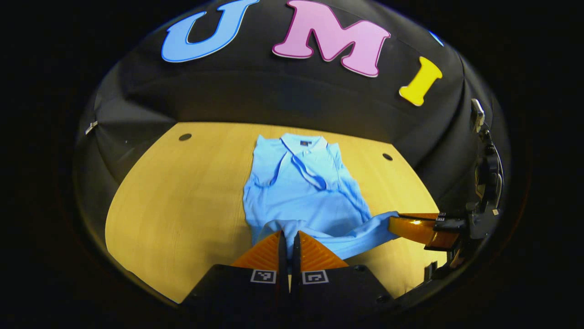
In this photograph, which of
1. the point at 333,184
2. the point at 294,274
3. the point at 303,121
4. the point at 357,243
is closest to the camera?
the point at 294,274

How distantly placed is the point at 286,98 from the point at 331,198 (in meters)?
0.385

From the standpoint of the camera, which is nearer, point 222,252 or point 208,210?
point 222,252

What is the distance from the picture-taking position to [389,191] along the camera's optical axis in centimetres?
38.3

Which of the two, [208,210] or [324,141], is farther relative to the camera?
[324,141]

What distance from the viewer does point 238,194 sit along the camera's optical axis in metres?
0.314

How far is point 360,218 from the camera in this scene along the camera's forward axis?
0.297 meters

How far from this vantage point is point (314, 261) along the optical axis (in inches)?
3.17

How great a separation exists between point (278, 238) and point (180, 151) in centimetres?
47.3

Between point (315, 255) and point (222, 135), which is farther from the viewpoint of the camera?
point (222, 135)

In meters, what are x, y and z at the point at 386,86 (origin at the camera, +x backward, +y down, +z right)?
(-0.361, -0.332, 0.343)

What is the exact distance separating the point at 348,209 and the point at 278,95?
444 mm

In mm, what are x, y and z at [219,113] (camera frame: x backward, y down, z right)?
(-491, -241, -281)

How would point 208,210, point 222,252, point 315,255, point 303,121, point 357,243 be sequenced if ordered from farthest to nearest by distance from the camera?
point 303,121
point 208,210
point 222,252
point 357,243
point 315,255

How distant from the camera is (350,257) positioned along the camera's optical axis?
0.222 meters

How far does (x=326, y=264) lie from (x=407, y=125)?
0.755m

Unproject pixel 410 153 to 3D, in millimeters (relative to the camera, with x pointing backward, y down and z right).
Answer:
(-616, -88, 679)

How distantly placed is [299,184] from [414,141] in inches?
27.86

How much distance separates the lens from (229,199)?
0.299m

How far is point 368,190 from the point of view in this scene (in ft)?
1.232

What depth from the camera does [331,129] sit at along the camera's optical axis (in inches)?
22.88

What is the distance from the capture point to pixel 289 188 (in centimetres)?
34.5

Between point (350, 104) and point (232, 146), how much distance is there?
17.61 inches
